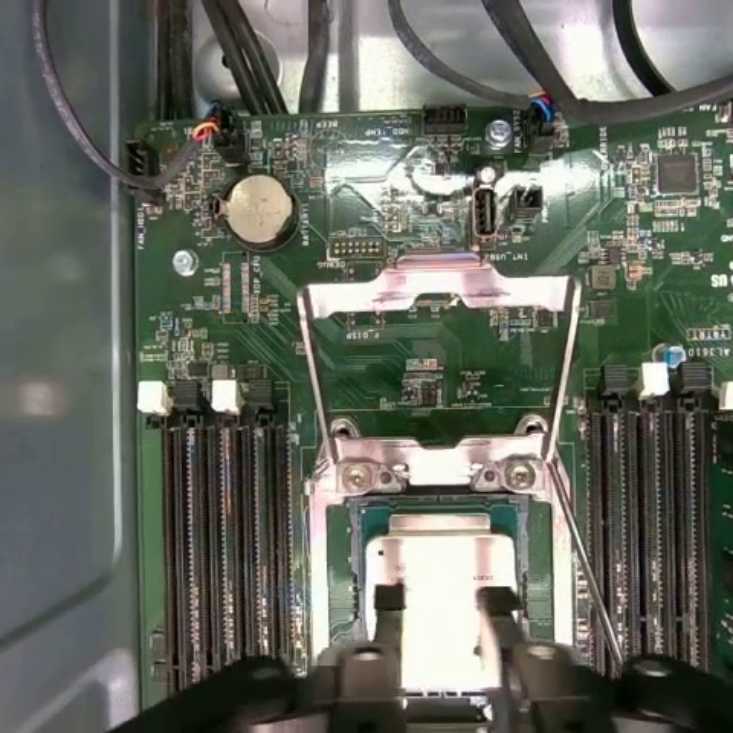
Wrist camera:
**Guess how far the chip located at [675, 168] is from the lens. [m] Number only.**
0.176

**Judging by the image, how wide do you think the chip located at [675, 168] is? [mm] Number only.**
12

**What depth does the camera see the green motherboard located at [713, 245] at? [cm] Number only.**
17.5

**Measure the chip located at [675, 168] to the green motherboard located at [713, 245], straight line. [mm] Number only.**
25

